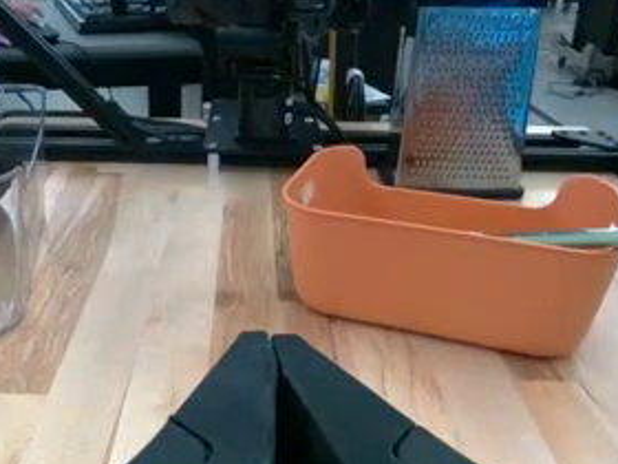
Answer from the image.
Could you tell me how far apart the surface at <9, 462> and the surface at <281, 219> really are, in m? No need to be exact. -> roughly 0.35 m
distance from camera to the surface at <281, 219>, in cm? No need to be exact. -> roughly 63 cm
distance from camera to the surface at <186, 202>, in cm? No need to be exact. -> roughly 65 cm
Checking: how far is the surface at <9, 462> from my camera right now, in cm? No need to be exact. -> roughly 33 cm
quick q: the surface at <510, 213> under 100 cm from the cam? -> yep
